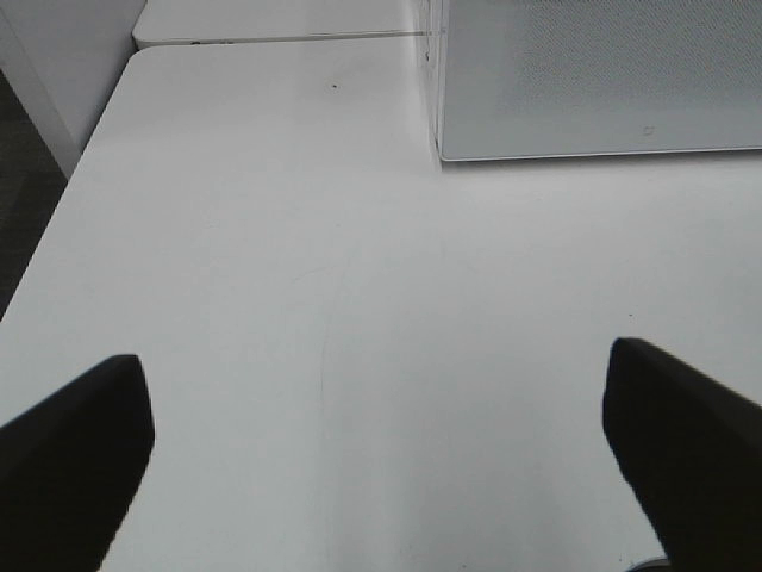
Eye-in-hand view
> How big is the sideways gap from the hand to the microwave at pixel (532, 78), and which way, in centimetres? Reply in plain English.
The lateral offset of the microwave at pixel (532, 78) from the gripper fingertips is 12.8 cm right.
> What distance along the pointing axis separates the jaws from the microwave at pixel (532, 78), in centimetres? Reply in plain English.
Moving straight along its axis, the tool tip reaches the level of the microwave at pixel (532, 78) after 38.7 cm.
